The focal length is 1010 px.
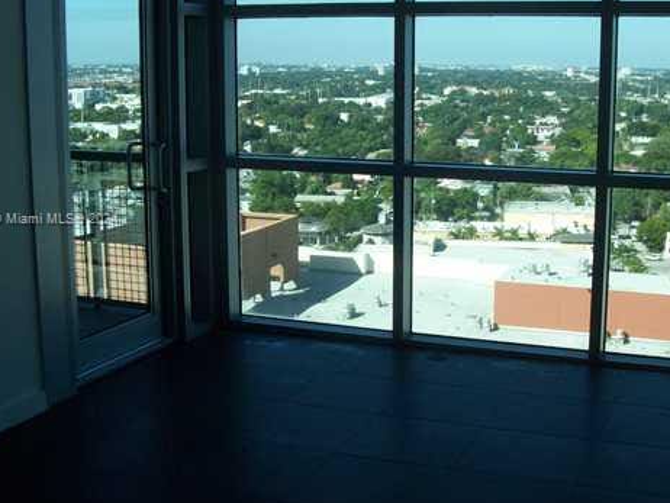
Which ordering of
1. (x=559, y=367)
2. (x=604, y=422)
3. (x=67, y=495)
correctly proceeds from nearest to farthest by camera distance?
(x=67, y=495) < (x=604, y=422) < (x=559, y=367)

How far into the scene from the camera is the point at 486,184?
17.4 ft

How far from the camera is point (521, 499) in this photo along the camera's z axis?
12.0 feet

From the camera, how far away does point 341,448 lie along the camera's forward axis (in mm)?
4155

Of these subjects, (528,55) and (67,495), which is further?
(528,55)

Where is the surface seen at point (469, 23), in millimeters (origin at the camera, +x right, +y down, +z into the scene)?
(700, -1190, 5205)

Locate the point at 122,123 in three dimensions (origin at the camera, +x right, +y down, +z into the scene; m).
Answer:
(-1.08, -0.65, 5.19)

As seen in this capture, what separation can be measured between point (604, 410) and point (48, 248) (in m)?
2.60

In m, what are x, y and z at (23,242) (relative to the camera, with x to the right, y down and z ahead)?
(-1.34, -0.04, 4.40)

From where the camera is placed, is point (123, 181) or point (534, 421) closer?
point (534, 421)

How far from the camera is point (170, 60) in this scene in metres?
5.35

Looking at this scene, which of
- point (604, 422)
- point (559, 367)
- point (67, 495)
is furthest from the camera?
point (559, 367)

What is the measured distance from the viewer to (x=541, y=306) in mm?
5361

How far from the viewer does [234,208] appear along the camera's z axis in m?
5.89

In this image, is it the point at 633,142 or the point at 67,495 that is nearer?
the point at 67,495

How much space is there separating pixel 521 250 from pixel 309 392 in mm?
1374

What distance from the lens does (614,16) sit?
4892 mm

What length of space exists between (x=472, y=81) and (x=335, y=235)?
1170 millimetres

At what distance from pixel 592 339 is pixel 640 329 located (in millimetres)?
251

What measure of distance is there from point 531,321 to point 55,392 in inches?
96.6

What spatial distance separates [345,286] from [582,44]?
6.15 ft

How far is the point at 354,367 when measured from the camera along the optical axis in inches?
206

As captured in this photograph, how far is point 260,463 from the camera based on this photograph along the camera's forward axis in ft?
13.2
